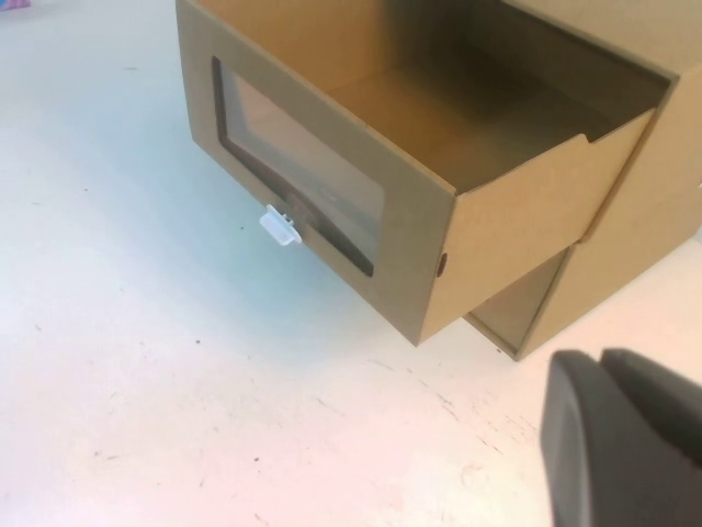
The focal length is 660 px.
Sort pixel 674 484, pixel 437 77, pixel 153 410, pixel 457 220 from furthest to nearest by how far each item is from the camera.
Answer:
1. pixel 437 77
2. pixel 153 410
3. pixel 457 220
4. pixel 674 484

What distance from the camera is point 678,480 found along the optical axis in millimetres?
73

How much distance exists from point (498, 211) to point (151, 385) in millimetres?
318

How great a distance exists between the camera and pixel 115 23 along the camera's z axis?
103.0cm

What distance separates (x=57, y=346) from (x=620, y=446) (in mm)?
545

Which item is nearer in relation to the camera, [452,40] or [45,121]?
[452,40]

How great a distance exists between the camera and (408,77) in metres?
0.63

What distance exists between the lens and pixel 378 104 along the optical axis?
1.923 feet

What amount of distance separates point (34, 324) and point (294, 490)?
0.878ft

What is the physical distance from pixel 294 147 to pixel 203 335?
211 millimetres

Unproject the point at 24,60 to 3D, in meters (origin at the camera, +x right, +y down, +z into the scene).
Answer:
(-0.430, -0.285, 0.906)

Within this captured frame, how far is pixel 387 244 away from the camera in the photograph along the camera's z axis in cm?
39.9

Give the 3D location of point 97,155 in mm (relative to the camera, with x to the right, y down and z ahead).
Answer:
(-281, -133, 765)

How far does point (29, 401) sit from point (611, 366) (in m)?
0.50

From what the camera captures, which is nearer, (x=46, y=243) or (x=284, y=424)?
(x=284, y=424)

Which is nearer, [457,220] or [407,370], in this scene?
[457,220]

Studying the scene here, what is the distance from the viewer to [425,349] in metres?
0.60

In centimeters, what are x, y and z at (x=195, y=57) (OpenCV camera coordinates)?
(-10.7, -15.7, 49.0)

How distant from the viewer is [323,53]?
0.56m

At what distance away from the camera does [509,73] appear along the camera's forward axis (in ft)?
2.16

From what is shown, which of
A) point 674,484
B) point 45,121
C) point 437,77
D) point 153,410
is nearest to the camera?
point 674,484

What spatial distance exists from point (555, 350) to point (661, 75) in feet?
0.94

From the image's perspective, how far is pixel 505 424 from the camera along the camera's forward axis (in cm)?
55.4
